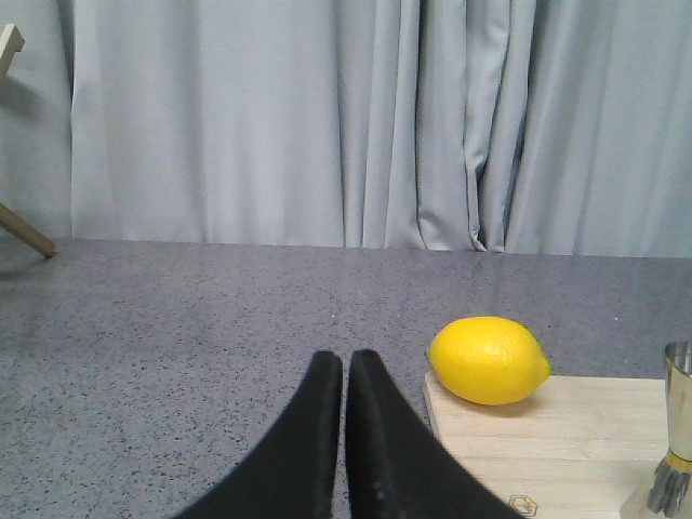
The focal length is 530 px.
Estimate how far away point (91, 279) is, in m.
0.634
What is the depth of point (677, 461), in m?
0.298
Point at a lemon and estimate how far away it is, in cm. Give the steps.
Location: (487, 358)
Edges: (442, 383), (534, 337)
Apparent size = √((534 - 442)² + (383 - 337)²) = 103 px
Physical size ≈ 7.8 cm
Depth = focal length × physical size / apparent size = 530 × 7.8 / 103 = 40.1 cm
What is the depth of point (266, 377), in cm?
47.0
